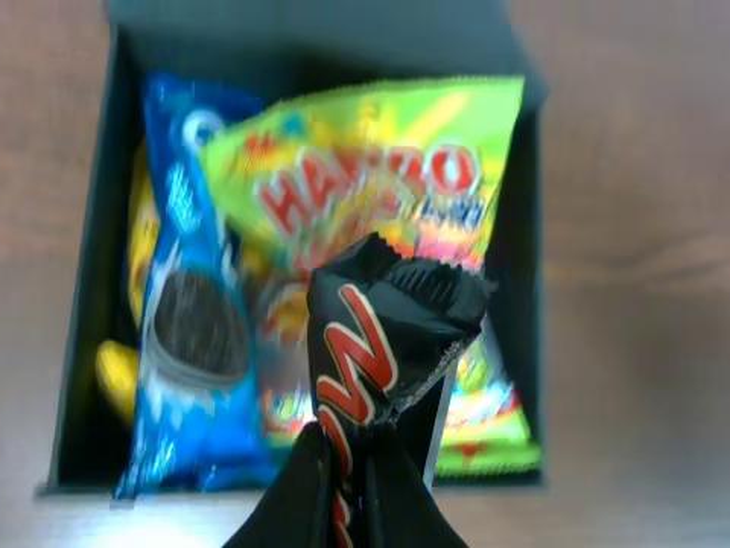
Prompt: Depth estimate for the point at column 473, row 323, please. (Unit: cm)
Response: Approximately 7.7cm

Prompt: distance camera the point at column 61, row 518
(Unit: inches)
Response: Approximately 8.9in

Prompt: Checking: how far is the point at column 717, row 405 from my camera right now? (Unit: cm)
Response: Approximately 34.9cm

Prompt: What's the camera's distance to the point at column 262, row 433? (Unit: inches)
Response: Approximately 6.9in

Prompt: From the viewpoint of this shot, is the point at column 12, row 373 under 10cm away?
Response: No

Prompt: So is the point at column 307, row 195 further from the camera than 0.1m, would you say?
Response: Yes

